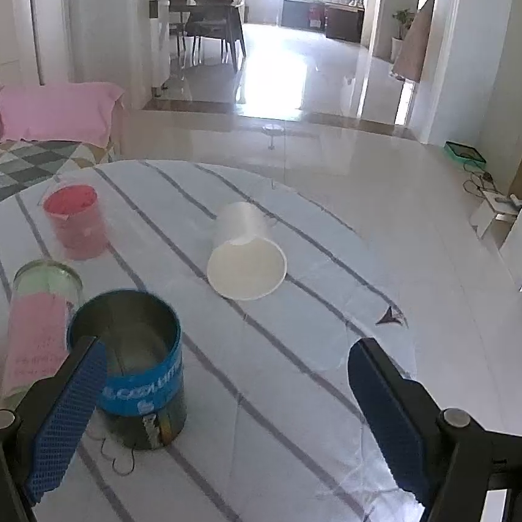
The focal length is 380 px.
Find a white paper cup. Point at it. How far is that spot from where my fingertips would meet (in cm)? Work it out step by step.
Where the fingertips would meet: at (229, 350), depth ≈ 12.9 cm
White paper cup: at (248, 266), depth ≈ 33.9 cm
Ahead = object depth − fingertip depth = 33.9 − 12.9 = 21.0 cm
Right of the fingertips ≈ 1.9 cm
Down from the fingertips ≈ -1.8 cm
Total distance = √(ahead² + right² + down²) = √(21.0² + 1.9² + (-1.8)²) = 21.2 cm
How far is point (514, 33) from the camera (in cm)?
168.0
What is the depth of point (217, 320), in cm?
33.7
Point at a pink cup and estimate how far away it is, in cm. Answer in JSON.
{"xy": [71, 209], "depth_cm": 37.5}
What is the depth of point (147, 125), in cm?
247.7
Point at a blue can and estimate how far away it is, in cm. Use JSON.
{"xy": [139, 330], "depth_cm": 22.1}
